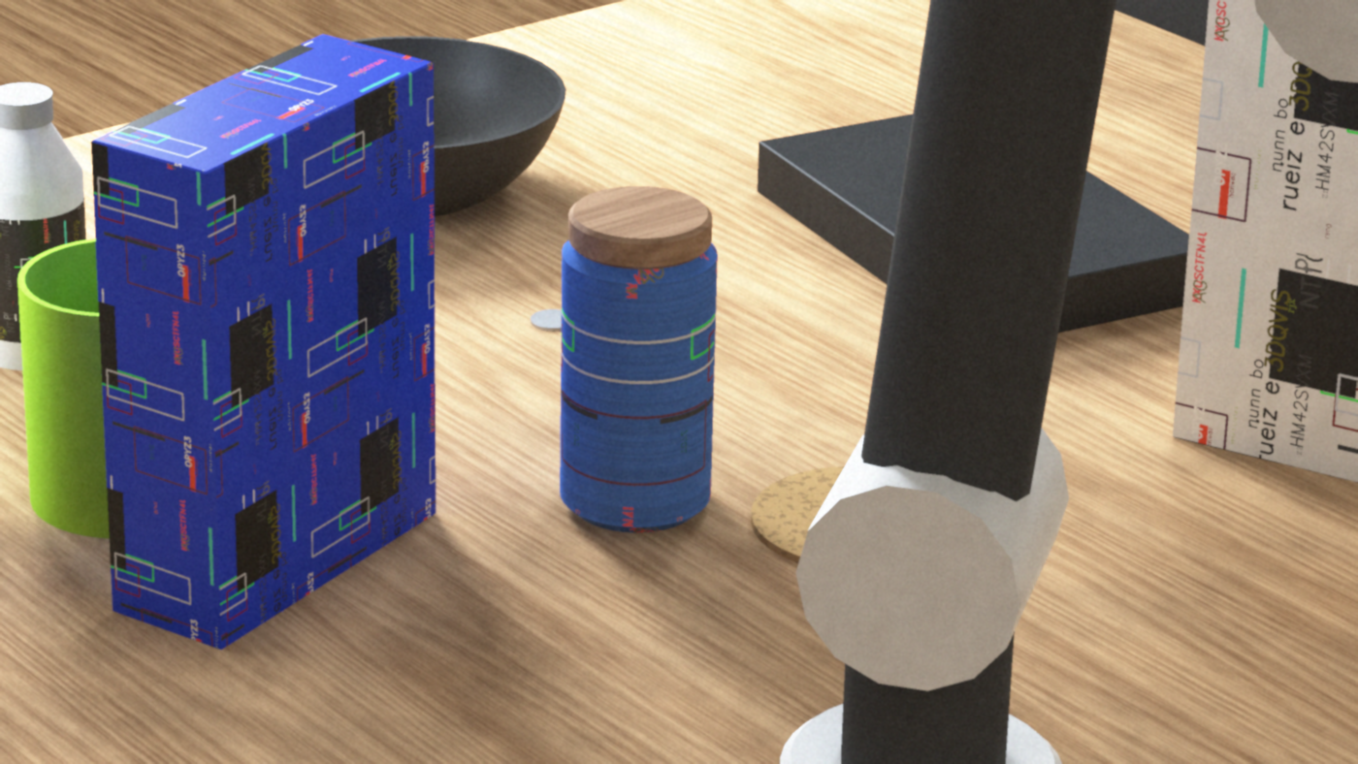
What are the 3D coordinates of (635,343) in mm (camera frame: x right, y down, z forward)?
(-19, -17, 1743)

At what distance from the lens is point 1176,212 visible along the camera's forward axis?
2.148 meters

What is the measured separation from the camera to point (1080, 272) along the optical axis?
1.993 metres

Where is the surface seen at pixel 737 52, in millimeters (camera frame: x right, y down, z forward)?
(35, -199, 2359)

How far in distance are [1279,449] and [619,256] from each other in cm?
35.3

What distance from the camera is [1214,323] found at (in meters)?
1.857

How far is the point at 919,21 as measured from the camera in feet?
7.925

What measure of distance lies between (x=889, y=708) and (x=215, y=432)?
32.5cm

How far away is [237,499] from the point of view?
5.459 ft

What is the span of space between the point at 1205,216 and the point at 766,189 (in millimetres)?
370

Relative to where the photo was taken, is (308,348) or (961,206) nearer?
(961,206)

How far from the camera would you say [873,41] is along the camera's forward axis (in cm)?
238.3

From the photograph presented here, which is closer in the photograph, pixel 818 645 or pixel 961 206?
pixel 961 206

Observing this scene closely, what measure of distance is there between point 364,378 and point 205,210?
0.155 metres

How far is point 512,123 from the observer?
7.138 ft

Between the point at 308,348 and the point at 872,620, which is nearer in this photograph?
the point at 872,620

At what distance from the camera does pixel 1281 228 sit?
71.71 inches
